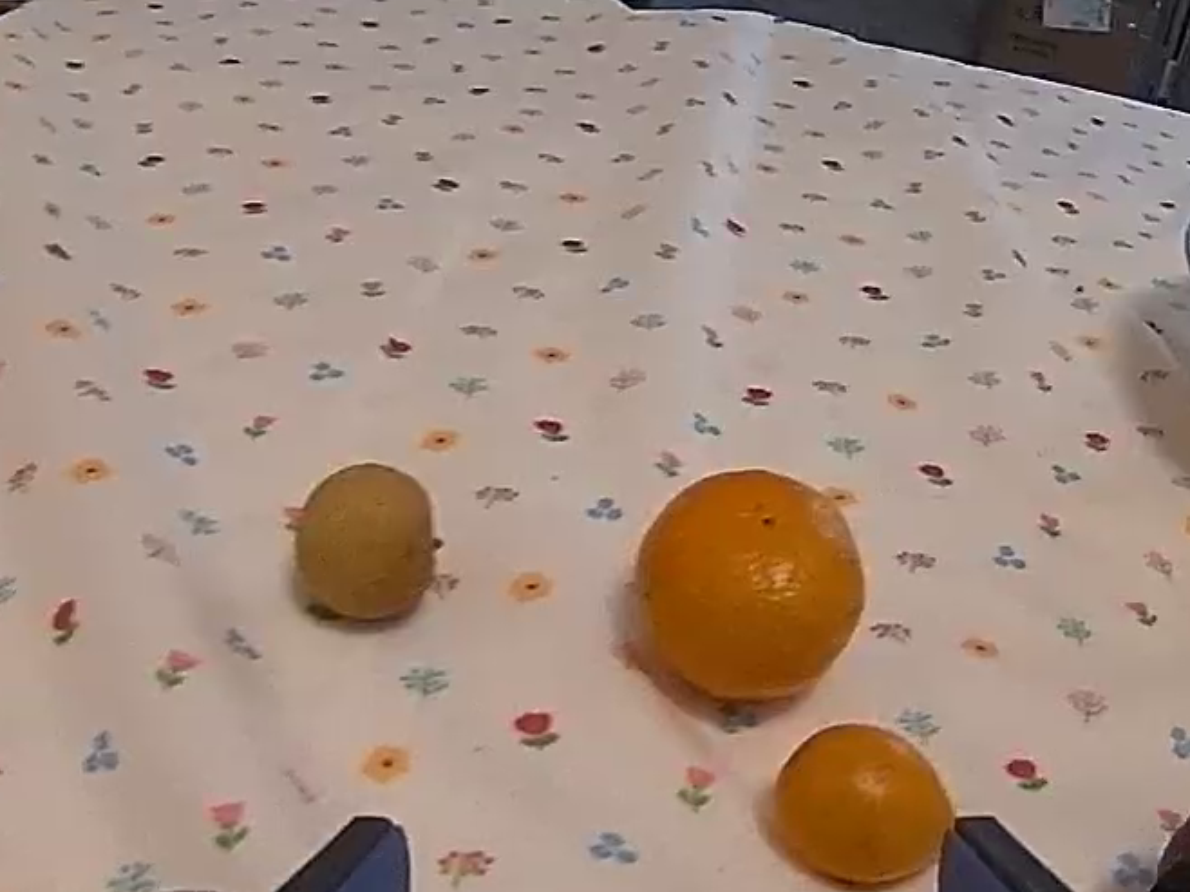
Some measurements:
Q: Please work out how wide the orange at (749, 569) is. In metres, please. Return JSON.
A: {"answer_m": 0.037}
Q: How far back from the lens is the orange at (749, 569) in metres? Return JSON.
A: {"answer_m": 0.219}
